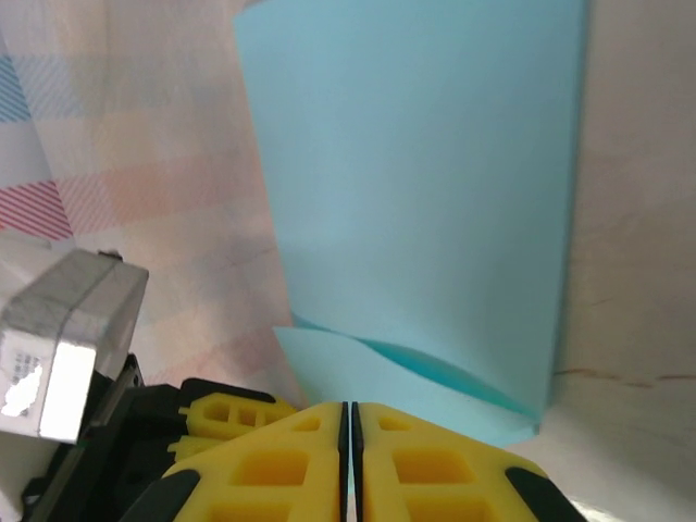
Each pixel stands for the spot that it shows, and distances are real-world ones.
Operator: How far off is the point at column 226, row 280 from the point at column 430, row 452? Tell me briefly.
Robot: Close to 15.7 centimetres.
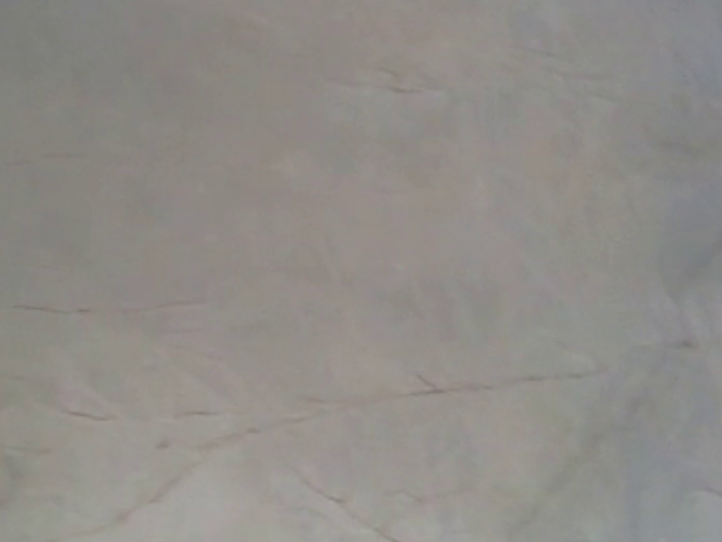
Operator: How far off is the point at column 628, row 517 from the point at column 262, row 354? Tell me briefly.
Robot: Close to 13.1 centimetres.
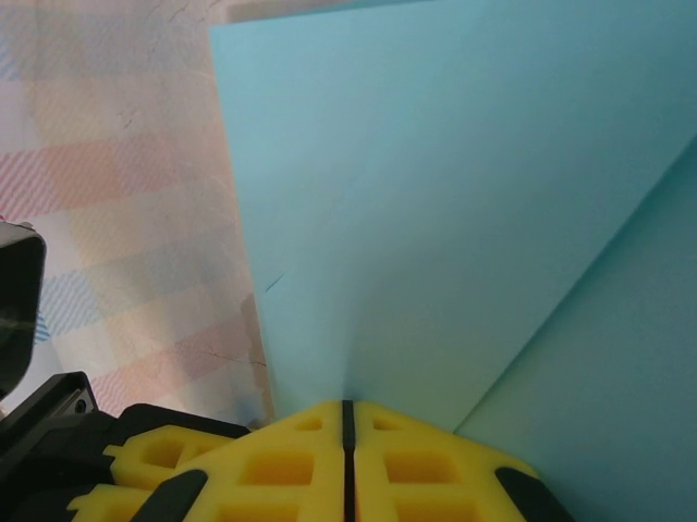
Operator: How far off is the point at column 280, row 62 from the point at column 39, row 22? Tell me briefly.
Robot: Close to 15.8 centimetres.
